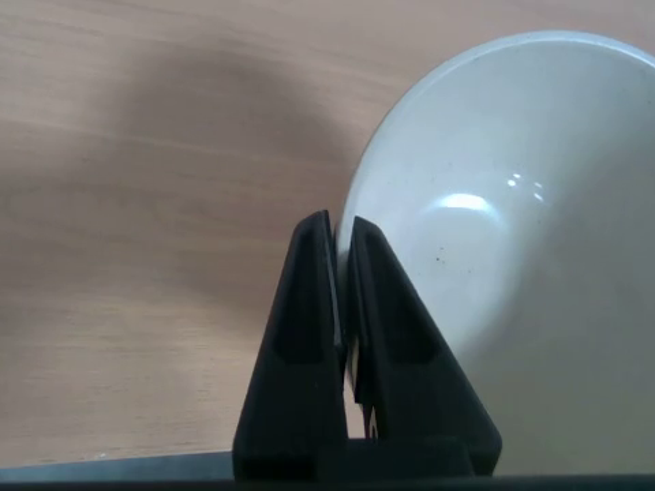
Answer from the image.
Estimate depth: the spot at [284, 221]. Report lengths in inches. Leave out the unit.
9.4
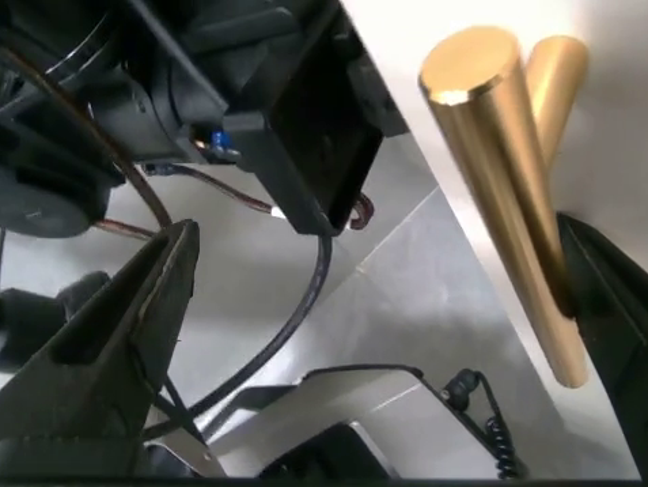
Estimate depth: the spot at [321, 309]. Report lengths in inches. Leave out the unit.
37.2
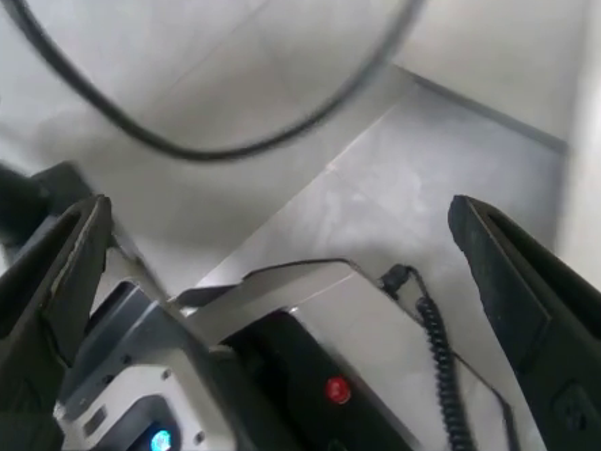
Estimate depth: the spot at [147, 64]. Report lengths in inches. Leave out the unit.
25.6
